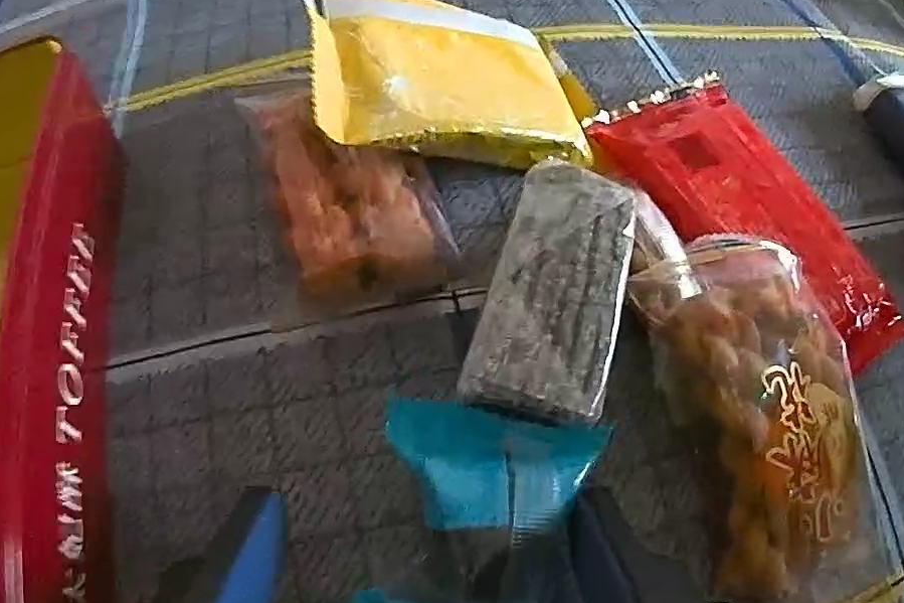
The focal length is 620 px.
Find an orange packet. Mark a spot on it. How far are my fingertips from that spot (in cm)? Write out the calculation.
Where the fingertips would meet: at (428, 501), depth ≈ 13.1 cm
Orange packet: at (348, 208), depth ≈ 15.0 cm
Ahead = object depth − fingertip depth = 15.0 − 13.1 = 1.9 cm
Right of the fingertips ≈ -2.0 cm
Down from the fingertips ≈ -6.7 cm
Straight-line distance = √(ahead² + right² + down²) = √(1.9² + (-2.0)² + (-6.7)²) = 7.2 cm
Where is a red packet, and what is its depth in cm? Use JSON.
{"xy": [735, 218], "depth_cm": 15.8}
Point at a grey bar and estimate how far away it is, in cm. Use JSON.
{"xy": [548, 290], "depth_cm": 12.1}
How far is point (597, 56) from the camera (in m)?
0.208
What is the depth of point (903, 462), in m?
0.137
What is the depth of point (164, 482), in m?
0.137
